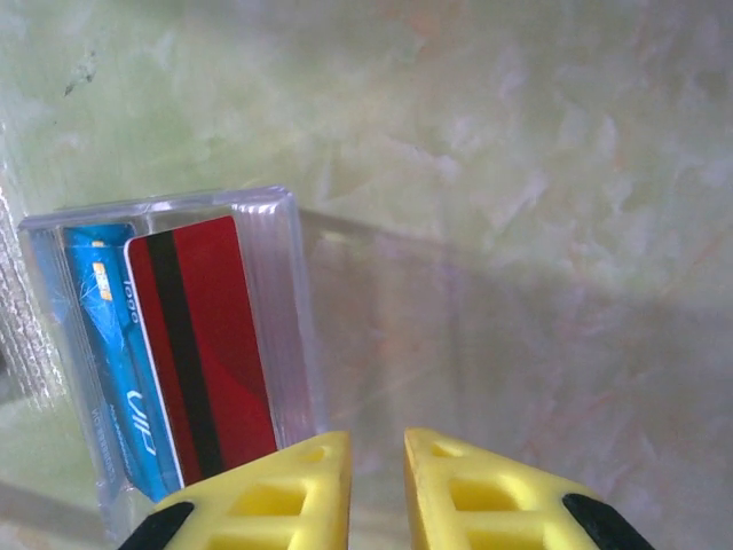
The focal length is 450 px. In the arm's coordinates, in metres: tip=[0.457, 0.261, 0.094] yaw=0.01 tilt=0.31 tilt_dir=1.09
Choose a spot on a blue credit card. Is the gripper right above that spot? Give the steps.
Blue credit card: at (93, 246)
Spot straight below the gripper: (345, 340)
Error right in the picture ~ -0.073 m
Error up in the picture ~ 0.041 m
Picture right, in the arm's axes = (cos(yaw), sin(yaw)) = (cos(0.01), sin(0.01)) = (1.000, 0.010)
Picture up, in the arm's axes = (-sin(yaw), cos(yaw)) = (-0.010, 1.000)
Move = error right * picture right + error up * picture up = -0.073 * (1.000, 0.010) + 0.041 * (-0.010, 1.000) = (-0.073, 0.040) m
Target = tip + move = (0.457, 0.261) + (-0.073, 0.040) = (0.384, 0.301) m
Distance to move = sqrt((-0.073)**2 + 0.040**2) = 0.083 m
Lined up (within 0.02 m)? 0.083 >= 0.02, so no
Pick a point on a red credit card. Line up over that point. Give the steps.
Red credit card: at (187, 269)
Spot straight below the gripper: (345, 340)
Error right in the picture ~ -0.044 m
Error up in the picture ~ 0.034 m
Picture right, in the arm's axes = (cos(yaw), sin(yaw)) = (cos(0.01), sin(0.01)) = (1.000, 0.010)
Picture up, in the arm's axes = (-sin(yaw), cos(yaw)) = (-0.010, 1.000)
Move = error right * picture right + error up * picture up = -0.044 * (1.000, 0.010) + 0.034 * (-0.010, 1.000) = (-0.044, 0.034) m
Target = tip + move = (0.457, 0.261) + (-0.044, 0.034) = (0.413, 0.295) m
Distance to move = sqrt((-0.044)**2 + 0.034**2) = 0.056 m
Already lined up (within 0.02 m)? 0.056 >= 0.02, so no
